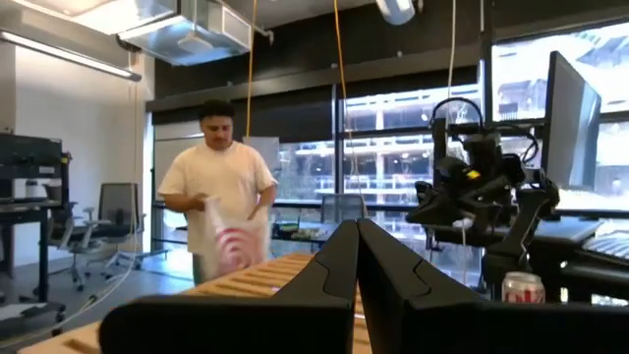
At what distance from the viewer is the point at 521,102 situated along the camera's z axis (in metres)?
3.015

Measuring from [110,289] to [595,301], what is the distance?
12.428 feet

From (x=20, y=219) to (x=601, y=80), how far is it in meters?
5.062

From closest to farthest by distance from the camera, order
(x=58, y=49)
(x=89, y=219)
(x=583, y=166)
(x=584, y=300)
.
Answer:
(x=584, y=300) < (x=583, y=166) < (x=58, y=49) < (x=89, y=219)

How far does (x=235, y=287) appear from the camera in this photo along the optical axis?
15.45 inches

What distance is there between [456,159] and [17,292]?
3.854 meters

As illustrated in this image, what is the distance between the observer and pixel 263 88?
12.506ft

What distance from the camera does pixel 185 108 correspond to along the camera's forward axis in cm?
424.1

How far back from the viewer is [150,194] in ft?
14.345

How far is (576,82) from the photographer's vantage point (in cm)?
96.1

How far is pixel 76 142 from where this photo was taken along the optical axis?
372.4cm

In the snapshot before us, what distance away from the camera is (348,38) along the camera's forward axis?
3450 mm

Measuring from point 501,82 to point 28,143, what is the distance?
434.8 cm

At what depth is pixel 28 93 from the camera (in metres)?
3.395

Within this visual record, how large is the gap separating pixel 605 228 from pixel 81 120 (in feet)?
15.617

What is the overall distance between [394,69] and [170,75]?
2.986 m

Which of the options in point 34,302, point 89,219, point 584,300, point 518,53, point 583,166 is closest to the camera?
point 584,300

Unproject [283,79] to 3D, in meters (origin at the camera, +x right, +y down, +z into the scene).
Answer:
(-0.394, -1.188, 3.724)

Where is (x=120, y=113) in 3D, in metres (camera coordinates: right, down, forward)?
(-2.551, -0.869, 4.091)

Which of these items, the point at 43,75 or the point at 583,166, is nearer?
the point at 583,166

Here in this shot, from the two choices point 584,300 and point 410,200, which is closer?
point 584,300

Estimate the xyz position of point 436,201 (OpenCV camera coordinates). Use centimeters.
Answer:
(21.6, 3.7, 57.4)

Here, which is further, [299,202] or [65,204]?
[299,202]
